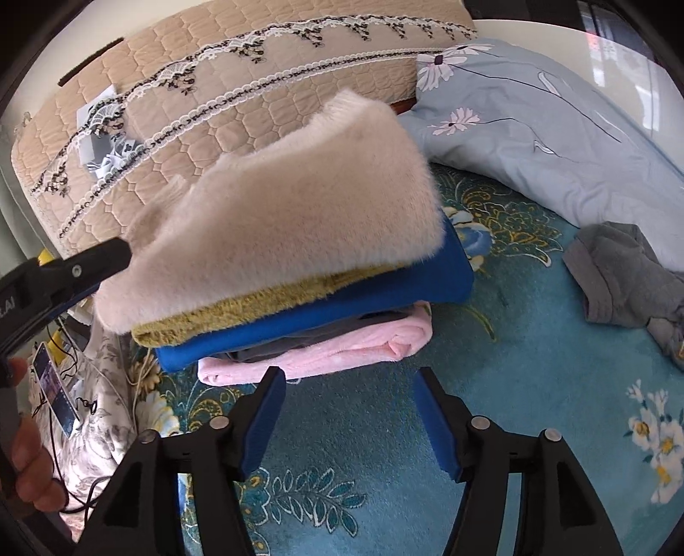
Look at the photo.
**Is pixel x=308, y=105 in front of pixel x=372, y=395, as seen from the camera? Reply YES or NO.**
NO

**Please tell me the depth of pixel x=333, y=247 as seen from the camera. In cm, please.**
13.7

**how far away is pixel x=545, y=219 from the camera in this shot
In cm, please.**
33.9

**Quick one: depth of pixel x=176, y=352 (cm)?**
24.0

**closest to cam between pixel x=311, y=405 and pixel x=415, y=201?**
pixel x=415, y=201

